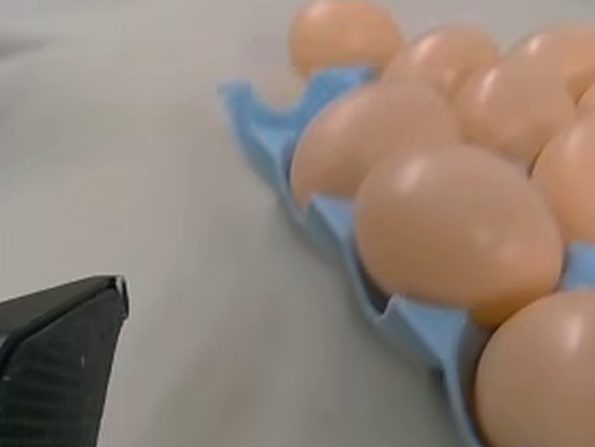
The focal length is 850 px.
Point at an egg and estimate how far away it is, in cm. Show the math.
Location: (458, 228)
Endpoints: (357, 194), (560, 264)
Apparent size = √((560 − 357)² + (264 − 194)²) = 215 px
Physical size ≈ 5.1 cm
Distance from the camera = focal length × physical size ÷ apparent size = 850 × 5.1 ÷ 215 = 20.2 cm
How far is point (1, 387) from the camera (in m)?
0.069
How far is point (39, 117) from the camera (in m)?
0.323
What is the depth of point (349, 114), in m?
0.237
